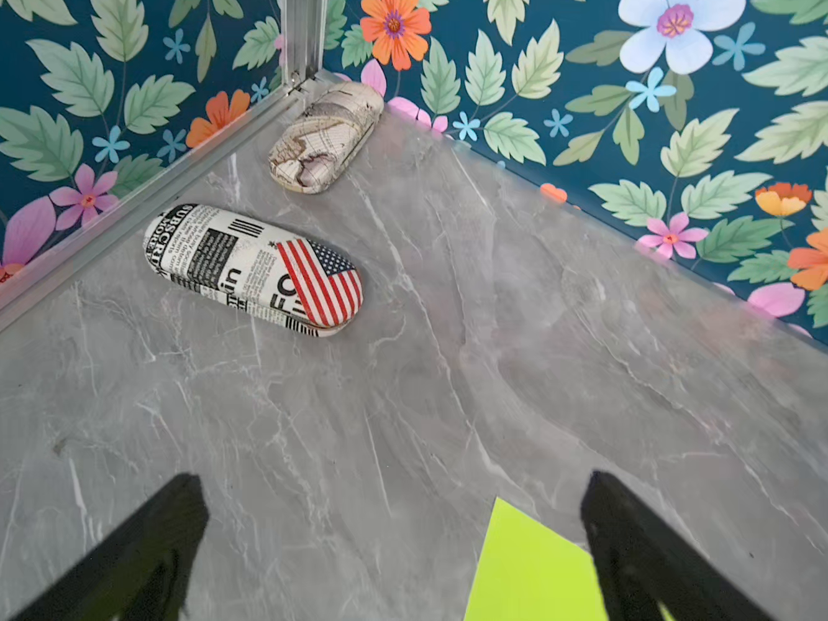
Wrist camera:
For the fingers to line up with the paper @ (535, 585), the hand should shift 8.5 cm to the right.
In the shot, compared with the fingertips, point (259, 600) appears lower.
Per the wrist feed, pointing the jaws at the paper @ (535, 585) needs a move down.
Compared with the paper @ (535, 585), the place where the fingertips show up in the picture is higher.
